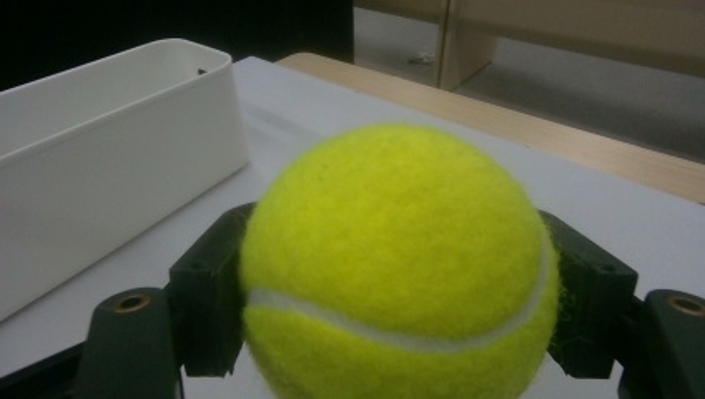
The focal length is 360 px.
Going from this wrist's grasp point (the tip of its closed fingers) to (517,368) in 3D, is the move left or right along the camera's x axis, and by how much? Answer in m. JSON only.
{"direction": "right", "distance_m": 0.019}

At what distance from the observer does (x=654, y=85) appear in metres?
1.807

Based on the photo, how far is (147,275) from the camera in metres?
0.244

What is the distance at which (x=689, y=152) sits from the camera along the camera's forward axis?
4.687 feet

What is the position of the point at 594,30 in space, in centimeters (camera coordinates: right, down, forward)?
(89.6, -62.3, 132.5)

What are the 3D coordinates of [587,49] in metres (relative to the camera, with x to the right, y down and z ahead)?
(0.907, -0.578, 1.379)

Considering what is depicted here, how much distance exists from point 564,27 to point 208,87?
1547 millimetres

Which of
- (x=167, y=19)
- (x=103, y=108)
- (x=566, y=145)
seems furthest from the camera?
(x=167, y=19)

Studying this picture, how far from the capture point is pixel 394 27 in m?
2.524

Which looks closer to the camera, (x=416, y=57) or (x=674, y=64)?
(x=674, y=64)

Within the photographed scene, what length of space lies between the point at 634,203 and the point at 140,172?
0.367m

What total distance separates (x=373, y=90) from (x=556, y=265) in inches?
17.46

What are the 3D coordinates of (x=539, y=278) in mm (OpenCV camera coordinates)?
(34, 15, 66)

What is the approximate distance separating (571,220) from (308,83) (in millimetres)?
333

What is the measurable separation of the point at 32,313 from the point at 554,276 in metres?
0.291

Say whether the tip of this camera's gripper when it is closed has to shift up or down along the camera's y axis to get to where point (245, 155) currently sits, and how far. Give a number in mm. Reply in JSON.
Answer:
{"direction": "up", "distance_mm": 45}

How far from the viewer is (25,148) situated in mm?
191

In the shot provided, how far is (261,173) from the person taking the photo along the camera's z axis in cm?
32.2

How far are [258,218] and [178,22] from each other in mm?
1275

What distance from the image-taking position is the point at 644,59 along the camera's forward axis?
1.306 meters

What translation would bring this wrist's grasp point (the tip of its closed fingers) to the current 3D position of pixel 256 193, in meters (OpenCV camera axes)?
(-0.088, -0.011, 0.190)

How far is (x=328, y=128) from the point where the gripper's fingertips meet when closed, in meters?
0.277

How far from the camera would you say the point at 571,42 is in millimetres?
1387

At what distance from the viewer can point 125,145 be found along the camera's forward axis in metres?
0.230

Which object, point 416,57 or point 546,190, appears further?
point 416,57

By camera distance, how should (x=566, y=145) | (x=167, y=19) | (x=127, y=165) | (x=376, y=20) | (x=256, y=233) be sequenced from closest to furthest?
(x=256, y=233)
(x=127, y=165)
(x=566, y=145)
(x=167, y=19)
(x=376, y=20)

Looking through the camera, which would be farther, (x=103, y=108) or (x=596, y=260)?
(x=103, y=108)
